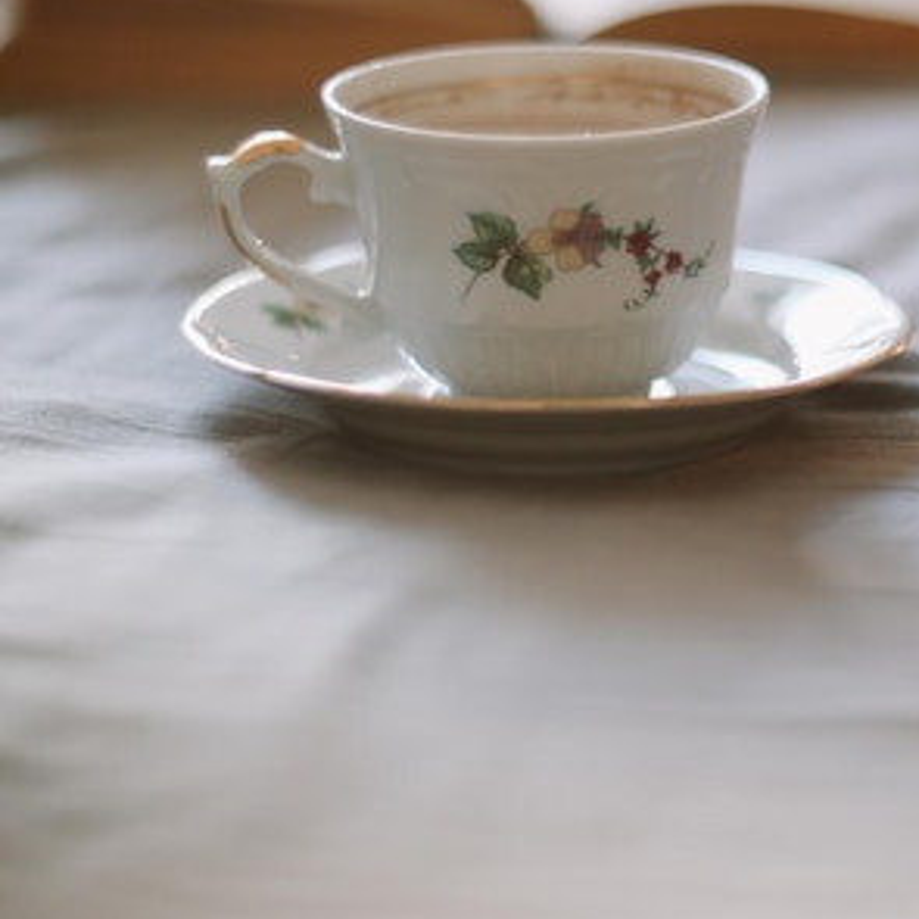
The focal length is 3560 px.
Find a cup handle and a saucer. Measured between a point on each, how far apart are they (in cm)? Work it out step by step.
Cup handle: pixel (319, 191), depth ≈ 72.7 cm
Saucer: pixel (562, 437), depth ≈ 65.6 cm
Offset across the image ≈ 7.0 cm
Depth offset = 72.7 - 65.6 = 7.1 cm
Total distance = √(offset across the image² + depth offset²) = √(7.0² + 7.1²) = 10.0 cm
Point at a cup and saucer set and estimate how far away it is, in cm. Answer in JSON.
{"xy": [537, 263], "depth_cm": 68.2}
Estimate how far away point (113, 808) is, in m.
0.56
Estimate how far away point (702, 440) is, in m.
0.67
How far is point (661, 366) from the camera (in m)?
0.70
